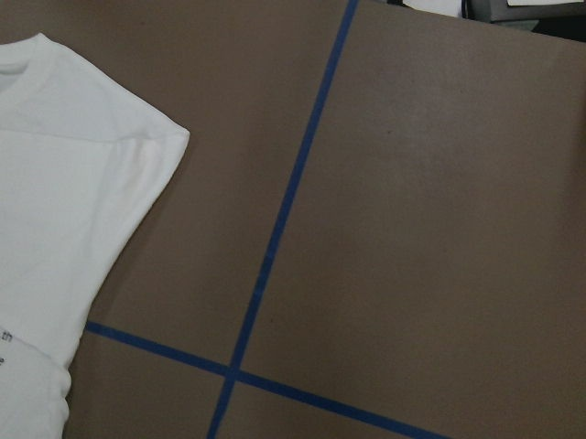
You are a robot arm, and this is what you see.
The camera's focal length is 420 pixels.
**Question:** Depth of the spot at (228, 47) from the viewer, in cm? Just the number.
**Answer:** 44.8

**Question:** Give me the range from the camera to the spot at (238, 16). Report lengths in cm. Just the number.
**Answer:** 45.3

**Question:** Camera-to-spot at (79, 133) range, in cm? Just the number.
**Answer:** 44.7

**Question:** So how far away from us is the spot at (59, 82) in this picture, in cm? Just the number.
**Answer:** 46.0

